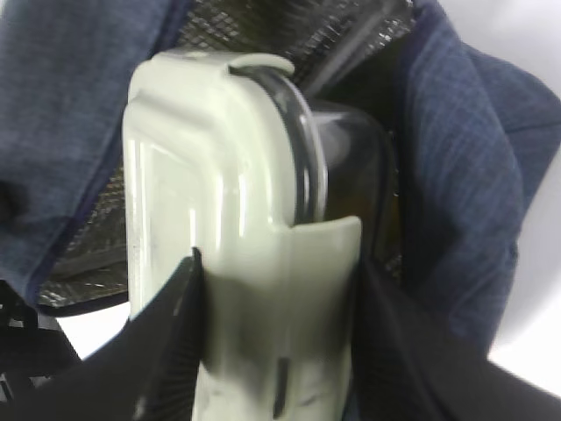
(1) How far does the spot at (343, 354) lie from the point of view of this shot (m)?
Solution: 0.111 m
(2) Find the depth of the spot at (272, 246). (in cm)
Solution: 9.8 cm
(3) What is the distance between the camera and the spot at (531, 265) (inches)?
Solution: 8.4 in
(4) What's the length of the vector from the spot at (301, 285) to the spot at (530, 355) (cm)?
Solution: 17.1 cm
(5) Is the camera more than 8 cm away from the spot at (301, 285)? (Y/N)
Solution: Y
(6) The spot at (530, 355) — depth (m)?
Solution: 0.212 m
